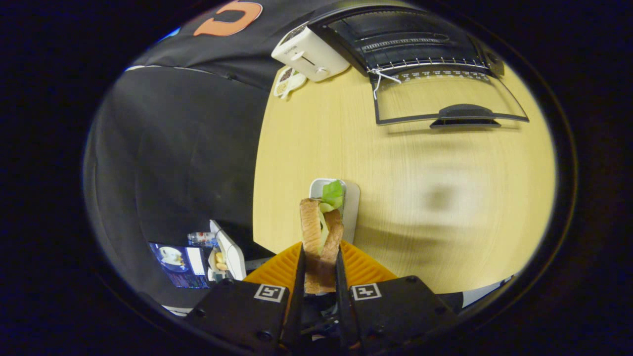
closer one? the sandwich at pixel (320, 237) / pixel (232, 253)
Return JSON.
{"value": "sandwich at pixel (320, 237)"}

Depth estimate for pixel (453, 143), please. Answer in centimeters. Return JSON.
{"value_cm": 18.5}

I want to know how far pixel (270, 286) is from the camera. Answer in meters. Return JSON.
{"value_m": 0.067}

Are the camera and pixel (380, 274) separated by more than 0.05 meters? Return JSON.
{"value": true}

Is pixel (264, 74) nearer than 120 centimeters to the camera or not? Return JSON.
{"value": true}

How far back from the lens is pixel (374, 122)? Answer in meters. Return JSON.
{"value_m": 0.276}

